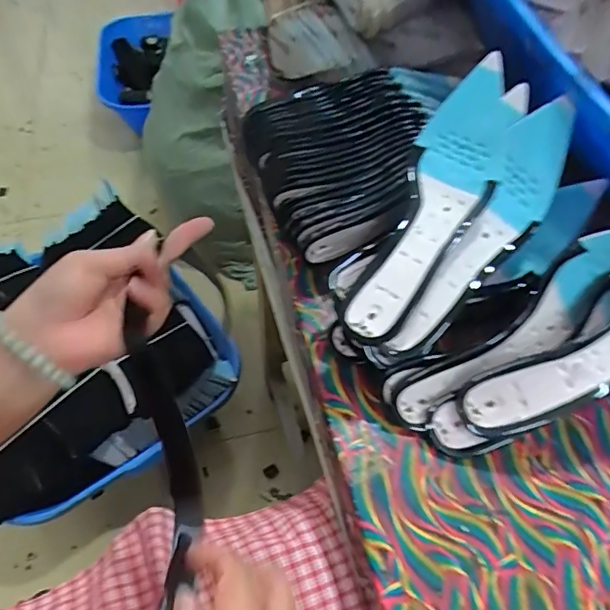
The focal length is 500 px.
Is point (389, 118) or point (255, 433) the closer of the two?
point (389, 118)

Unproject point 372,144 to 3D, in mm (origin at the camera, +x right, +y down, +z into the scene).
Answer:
(69, -165, 514)

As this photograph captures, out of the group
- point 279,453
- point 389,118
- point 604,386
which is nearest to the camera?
point 604,386

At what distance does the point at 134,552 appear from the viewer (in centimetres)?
40.9

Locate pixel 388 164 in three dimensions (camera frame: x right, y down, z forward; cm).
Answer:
(8.2, -13.7, 49.0)

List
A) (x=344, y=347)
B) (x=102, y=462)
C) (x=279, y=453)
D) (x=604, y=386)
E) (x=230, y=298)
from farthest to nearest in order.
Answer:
(x=230, y=298) > (x=279, y=453) > (x=102, y=462) > (x=344, y=347) > (x=604, y=386)

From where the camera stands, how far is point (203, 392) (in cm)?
98.6

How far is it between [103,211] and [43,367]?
96.4cm

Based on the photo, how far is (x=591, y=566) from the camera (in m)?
0.341

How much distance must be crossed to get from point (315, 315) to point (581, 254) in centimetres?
21.8

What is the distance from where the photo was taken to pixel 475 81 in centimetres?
42.6

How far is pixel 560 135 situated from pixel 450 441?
0.890 ft

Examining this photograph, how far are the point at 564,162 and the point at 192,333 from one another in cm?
76.0

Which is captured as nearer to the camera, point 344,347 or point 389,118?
point 344,347

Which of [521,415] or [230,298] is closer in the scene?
[521,415]

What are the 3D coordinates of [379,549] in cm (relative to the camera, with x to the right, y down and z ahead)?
(5.2, 16.9, 34.3)

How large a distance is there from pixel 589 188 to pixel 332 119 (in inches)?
10.28

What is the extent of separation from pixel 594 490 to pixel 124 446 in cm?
81.3

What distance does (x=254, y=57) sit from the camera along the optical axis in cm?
77.3

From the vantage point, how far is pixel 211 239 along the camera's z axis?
129.8cm

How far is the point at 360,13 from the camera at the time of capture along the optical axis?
1.985 feet

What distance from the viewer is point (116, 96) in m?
2.089

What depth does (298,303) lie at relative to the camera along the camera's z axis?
466 mm
